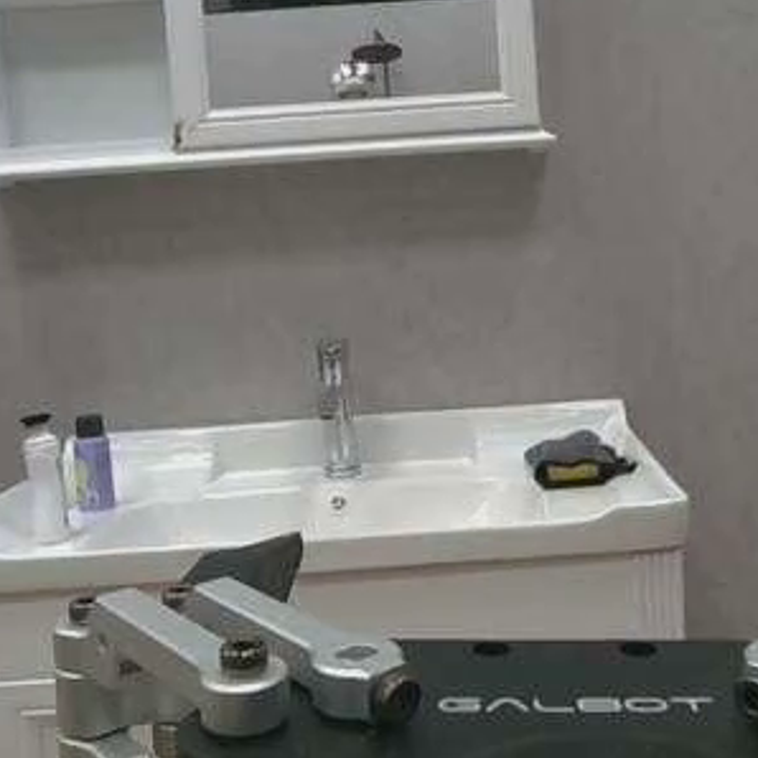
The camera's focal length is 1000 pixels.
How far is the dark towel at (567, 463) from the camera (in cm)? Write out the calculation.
Actual size ≈ 11.1 cm
Edges: (531, 474), (617, 449)
Size in pixels = √((617 - 531)² + (474 - 449)²) = 90 px
Distance = focal length × actual size / size in pixels = 1000 × 11.1 / 90 = 123.3 cm
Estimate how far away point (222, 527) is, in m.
1.216
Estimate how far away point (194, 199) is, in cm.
137.1
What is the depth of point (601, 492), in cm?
116.5
